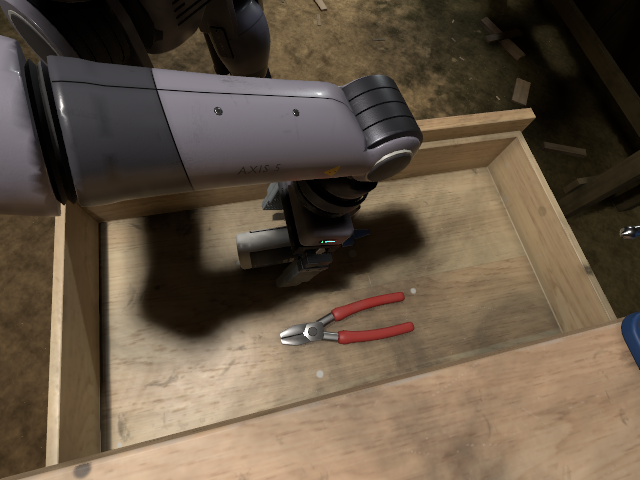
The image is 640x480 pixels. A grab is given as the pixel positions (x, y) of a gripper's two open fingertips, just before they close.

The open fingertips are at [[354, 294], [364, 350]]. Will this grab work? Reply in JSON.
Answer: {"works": true}

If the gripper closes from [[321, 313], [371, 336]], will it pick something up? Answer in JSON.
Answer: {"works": false, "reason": "finger_hits_object"}

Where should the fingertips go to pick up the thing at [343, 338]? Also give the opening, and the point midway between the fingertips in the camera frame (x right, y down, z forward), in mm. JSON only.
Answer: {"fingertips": [[340, 298], [352, 353]], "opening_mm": 71, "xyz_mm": [34, 110, 447]}

